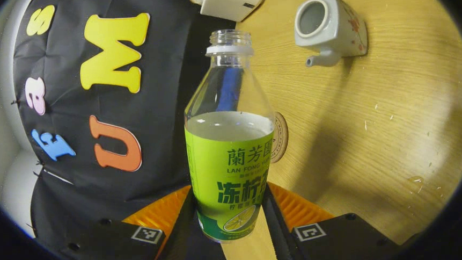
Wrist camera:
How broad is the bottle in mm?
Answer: 53
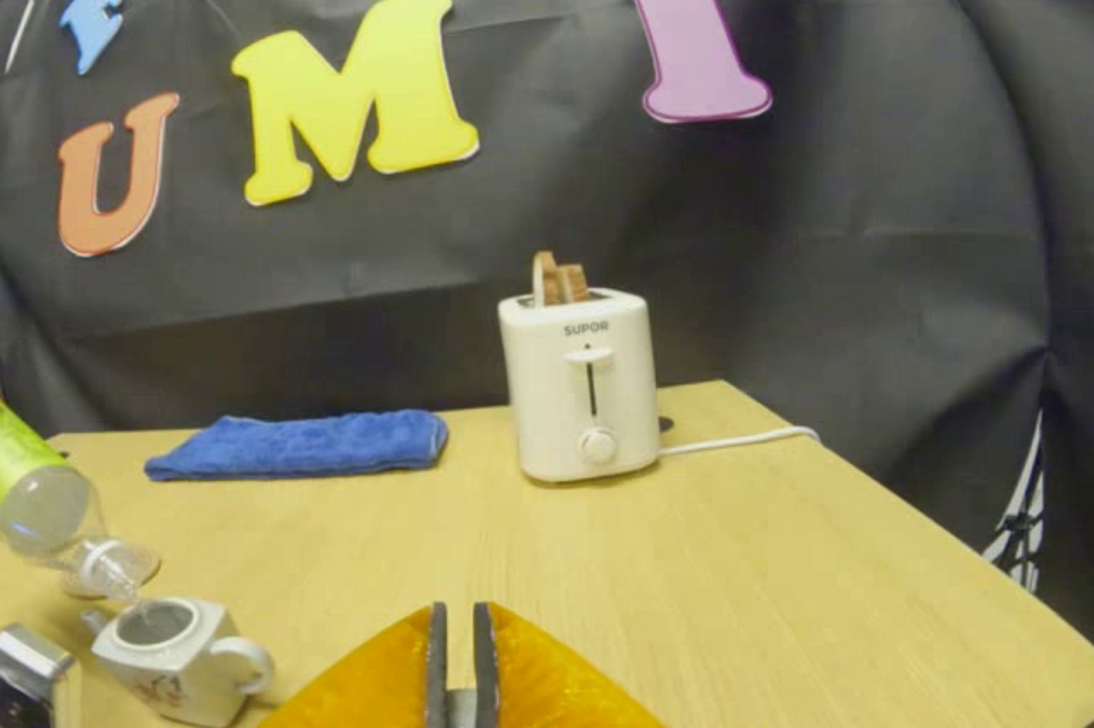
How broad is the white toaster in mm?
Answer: 122
